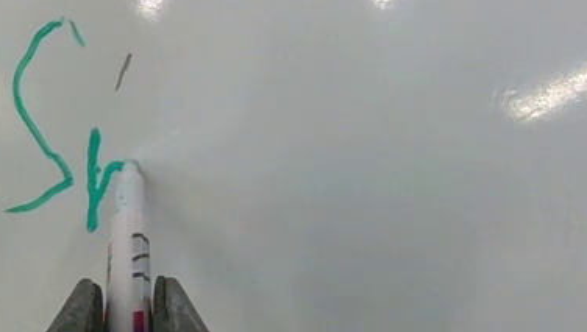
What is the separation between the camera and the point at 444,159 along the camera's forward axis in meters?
0.195

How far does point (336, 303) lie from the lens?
0.693 ft

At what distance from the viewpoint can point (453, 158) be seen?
196mm

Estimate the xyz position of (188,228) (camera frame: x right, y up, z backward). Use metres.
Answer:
(-0.032, -0.019, -0.199)

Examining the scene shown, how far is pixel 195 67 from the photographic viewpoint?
17.8 centimetres

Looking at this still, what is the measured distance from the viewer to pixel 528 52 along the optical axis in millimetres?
183

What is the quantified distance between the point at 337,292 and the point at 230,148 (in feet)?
0.186

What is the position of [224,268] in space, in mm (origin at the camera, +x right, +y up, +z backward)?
(-22, -31, -205)

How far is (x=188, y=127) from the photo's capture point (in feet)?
0.609

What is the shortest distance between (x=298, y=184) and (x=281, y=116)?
22 millimetres

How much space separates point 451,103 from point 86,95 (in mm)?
96

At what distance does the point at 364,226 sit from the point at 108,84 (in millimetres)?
84

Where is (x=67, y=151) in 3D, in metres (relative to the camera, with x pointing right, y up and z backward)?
(-0.064, 0.004, -0.184)

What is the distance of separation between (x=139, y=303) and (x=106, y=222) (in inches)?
2.88

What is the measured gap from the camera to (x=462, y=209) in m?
0.202

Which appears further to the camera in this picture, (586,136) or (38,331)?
(38,331)

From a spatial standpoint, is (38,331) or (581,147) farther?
(38,331)

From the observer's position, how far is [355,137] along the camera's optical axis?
0.628 feet

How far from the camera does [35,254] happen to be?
0.660ft

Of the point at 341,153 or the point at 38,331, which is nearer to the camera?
the point at 341,153

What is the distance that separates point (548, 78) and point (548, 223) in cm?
4.2
